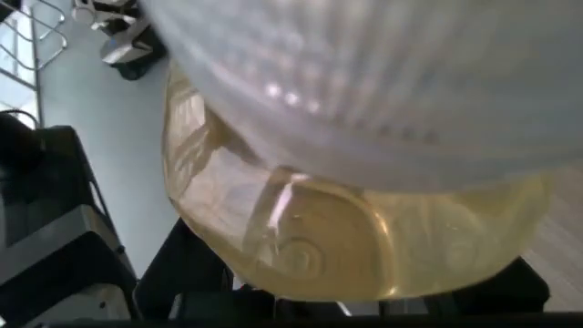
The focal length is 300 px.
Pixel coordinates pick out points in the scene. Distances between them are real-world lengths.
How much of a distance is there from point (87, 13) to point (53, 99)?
2.982 ft

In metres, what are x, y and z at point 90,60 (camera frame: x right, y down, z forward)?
(-1.525, -0.789, 2.258)

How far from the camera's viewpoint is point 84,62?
228.8 centimetres

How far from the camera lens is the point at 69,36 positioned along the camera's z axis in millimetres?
2544

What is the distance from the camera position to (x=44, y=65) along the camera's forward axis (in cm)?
249.0

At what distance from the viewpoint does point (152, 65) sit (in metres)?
1.925

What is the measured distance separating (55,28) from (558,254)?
11.826 feet

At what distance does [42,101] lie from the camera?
89.89 inches

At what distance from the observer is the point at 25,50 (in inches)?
100.50

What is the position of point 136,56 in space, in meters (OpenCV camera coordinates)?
(-0.943, -0.654, 1.814)

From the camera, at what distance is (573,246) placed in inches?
10.80

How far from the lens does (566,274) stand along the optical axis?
0.268 meters

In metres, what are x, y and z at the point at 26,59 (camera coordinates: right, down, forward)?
(-2.246, -0.888, 2.520)

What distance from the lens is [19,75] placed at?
2417 mm

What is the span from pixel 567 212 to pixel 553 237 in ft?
0.094
